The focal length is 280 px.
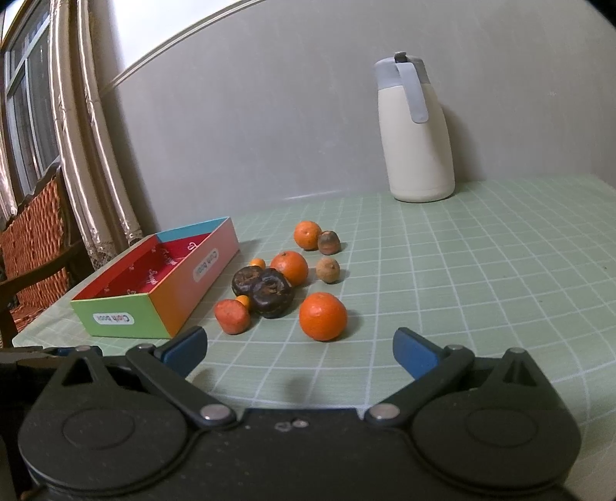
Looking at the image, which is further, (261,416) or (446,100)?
(446,100)

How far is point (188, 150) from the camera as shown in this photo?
70.8 centimetres

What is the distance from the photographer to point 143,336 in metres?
0.285

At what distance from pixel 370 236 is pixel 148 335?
31.9 centimetres

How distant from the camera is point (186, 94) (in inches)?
24.93

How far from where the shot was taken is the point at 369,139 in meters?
0.572

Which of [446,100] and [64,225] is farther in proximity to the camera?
[64,225]

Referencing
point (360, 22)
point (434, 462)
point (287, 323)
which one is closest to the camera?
point (434, 462)

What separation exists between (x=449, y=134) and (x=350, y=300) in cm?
47.4

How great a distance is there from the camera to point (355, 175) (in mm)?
618

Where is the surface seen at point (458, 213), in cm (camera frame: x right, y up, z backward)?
(24.8, 7.7, -40.2)

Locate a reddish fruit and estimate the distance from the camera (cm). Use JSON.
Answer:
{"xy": [231, 316], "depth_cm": 26.5}

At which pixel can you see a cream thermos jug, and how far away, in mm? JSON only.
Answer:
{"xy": [418, 131], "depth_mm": 415}

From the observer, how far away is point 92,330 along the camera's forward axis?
304mm

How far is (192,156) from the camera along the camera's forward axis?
71.3 centimetres

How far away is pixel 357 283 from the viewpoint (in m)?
0.300

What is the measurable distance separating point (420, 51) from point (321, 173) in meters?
0.370

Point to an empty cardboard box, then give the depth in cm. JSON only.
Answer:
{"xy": [162, 304], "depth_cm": 27.1}

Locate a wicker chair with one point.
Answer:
(35,239)

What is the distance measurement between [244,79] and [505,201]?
2.032ft

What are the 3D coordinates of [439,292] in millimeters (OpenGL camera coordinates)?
(129, -28, -246)
